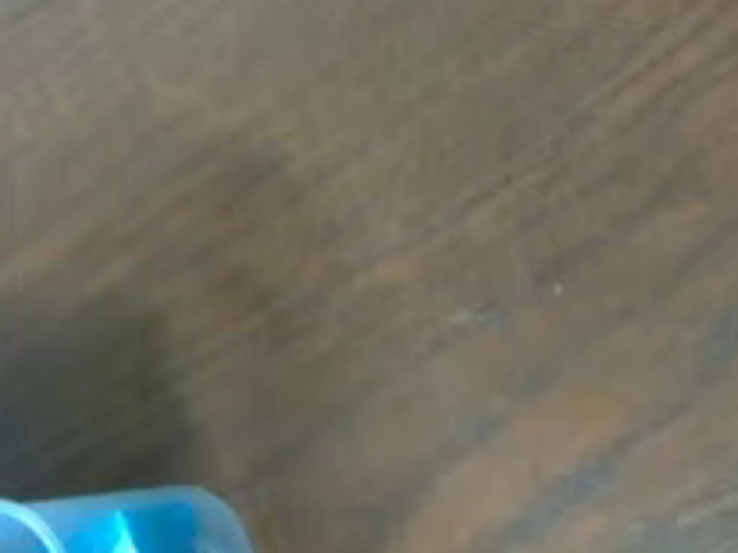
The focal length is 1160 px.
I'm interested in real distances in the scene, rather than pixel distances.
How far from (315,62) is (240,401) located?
0.09 meters

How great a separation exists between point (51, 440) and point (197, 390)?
45mm

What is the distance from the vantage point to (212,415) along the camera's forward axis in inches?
12.05

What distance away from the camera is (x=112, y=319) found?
321 mm

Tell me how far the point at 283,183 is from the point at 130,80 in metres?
0.05

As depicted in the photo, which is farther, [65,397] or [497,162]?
[65,397]

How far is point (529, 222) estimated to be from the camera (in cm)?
26.9

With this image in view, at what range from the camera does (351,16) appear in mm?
294

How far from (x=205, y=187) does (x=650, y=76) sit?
11.7 centimetres

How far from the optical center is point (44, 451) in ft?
1.08

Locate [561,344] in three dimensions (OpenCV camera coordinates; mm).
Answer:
(44, 15, 264)

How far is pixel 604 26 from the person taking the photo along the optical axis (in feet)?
0.86

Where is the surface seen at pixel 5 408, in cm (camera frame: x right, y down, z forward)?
(-9.2, 3.5, 33.5)

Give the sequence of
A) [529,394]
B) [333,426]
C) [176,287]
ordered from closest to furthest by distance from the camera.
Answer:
[529,394] → [333,426] → [176,287]

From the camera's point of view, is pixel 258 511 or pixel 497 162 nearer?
pixel 497 162

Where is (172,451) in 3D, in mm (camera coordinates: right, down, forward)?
(-47, 44, 311)

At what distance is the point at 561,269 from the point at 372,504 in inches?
2.88

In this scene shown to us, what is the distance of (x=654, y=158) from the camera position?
256 millimetres

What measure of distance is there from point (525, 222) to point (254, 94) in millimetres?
79

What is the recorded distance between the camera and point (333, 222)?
29.3 centimetres

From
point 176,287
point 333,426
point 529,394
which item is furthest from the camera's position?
point 176,287

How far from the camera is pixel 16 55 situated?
0.34 m

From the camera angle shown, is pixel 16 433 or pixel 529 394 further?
pixel 16 433
